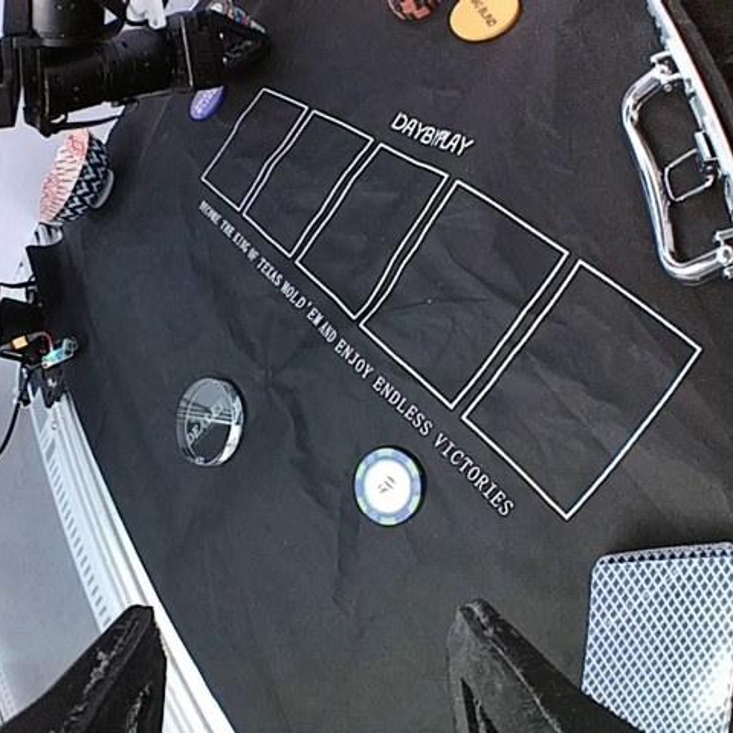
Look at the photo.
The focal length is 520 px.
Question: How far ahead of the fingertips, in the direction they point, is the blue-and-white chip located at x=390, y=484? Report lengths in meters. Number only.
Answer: 0.146

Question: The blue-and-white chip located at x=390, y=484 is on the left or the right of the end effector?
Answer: right

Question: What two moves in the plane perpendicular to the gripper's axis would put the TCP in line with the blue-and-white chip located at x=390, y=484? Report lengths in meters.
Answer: 0.046 to the right; 0.079 down

